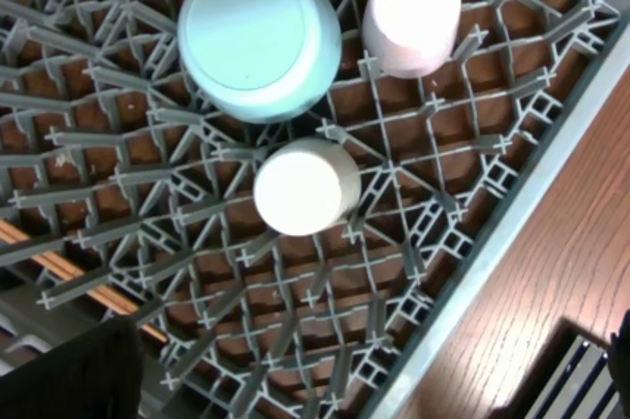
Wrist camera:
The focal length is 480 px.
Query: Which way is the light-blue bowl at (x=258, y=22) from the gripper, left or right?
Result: left
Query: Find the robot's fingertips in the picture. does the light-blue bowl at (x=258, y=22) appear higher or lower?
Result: higher
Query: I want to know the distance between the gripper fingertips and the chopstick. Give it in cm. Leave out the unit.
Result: 41.7
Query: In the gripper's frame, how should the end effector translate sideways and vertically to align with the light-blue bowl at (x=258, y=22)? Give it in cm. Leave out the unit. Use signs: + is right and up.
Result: (-7.6, 3.5)
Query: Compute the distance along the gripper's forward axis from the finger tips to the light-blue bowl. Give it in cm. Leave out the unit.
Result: 26.1
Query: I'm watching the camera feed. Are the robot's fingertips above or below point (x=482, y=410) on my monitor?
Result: above
